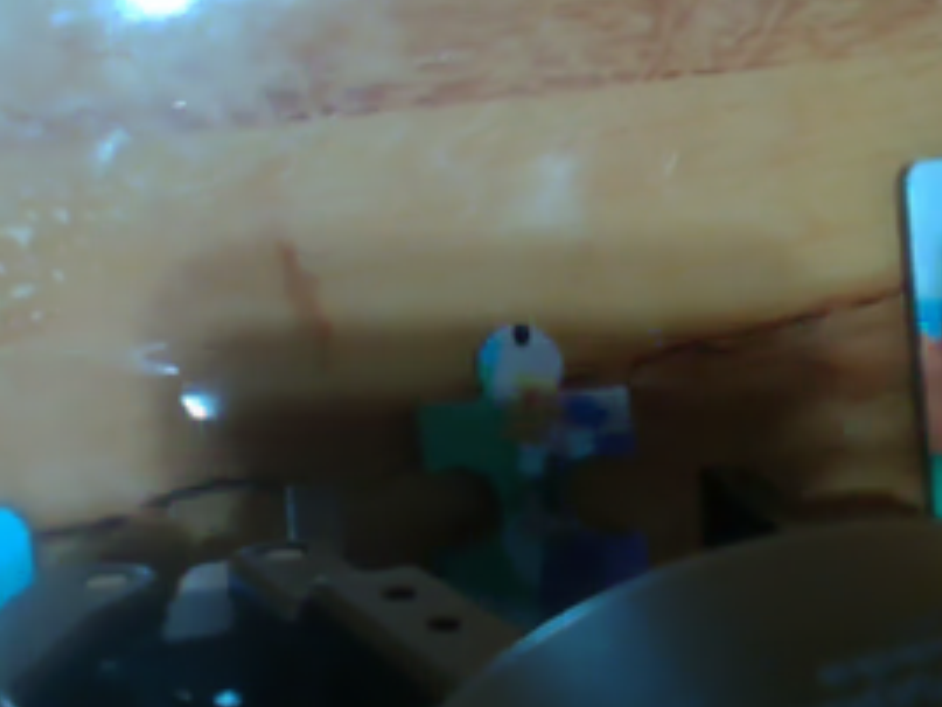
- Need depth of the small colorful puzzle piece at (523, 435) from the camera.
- 23.3 centimeters.
